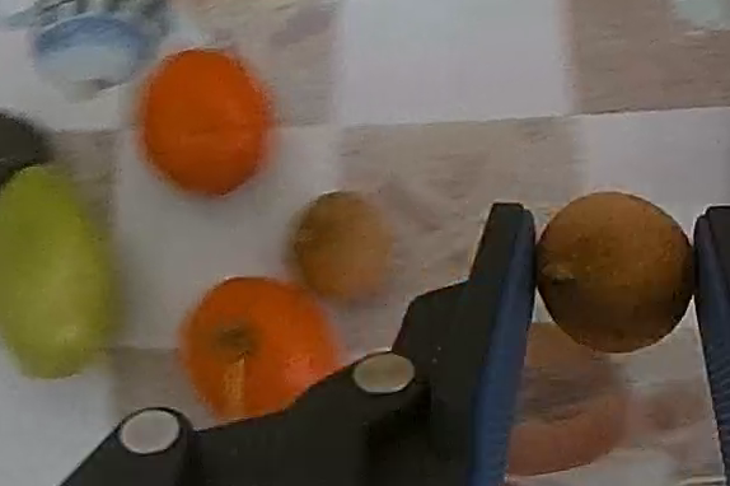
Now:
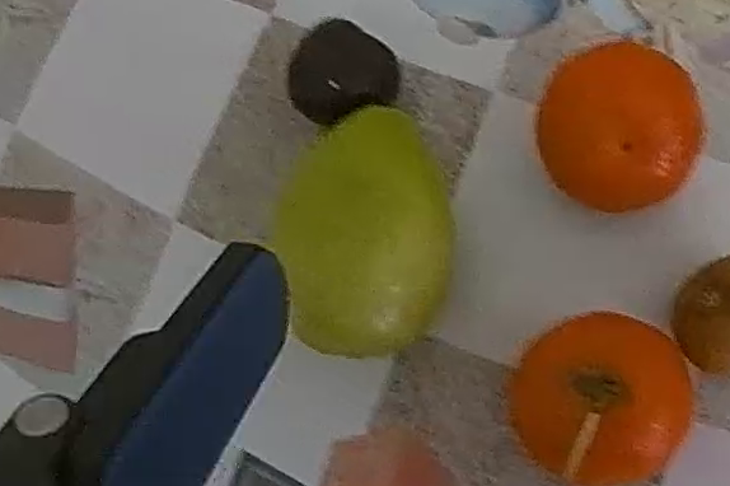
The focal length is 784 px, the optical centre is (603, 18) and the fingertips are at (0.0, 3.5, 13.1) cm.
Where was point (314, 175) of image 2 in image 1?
out of view
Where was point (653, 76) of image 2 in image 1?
[212, 72]
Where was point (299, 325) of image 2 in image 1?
[21, 362]
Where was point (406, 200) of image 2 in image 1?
[57, 228]
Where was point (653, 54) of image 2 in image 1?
[209, 54]
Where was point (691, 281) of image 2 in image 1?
[290, 228]
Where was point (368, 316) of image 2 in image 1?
[54, 330]
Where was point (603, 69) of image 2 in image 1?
[175, 80]
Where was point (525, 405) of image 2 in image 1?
[199, 369]
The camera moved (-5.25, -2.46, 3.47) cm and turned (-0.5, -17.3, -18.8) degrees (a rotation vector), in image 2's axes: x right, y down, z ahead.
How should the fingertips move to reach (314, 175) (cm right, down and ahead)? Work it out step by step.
In image 1: out of view, so can't triangulate
Estimated depth: about 15.2 cm
Right of the camera: about -6.0 cm
Down from the camera: about 3.2 cm
Offset = (right, down, depth) - fingertips = (-6.0, 3.2, 15.2) - (0.0, 3.5, 13.1) = (-6.0, -0.3, 2.1) cm
Between the fingers? no
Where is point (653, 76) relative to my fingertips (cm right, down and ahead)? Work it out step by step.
In image 1: (212, 72)
Lens distortion: too large to triangulate
Estimated depth: about 16.7 cm
Right of the camera = (x - centre x) * depth / focal length = (653 - 603) * 16.7 / 784 = 1.1 cm
Down from the camera = (y - centre y) * depth / focal length = (76 - 18) * 16.7 / 784 = 1.2 cm
Offset = (right, down, depth) - fingertips = (1.1, 1.2, 16.7) - (0.0, 3.5, 13.1) = (1.1, -2.3, 3.6) cm
Between the fingers? no
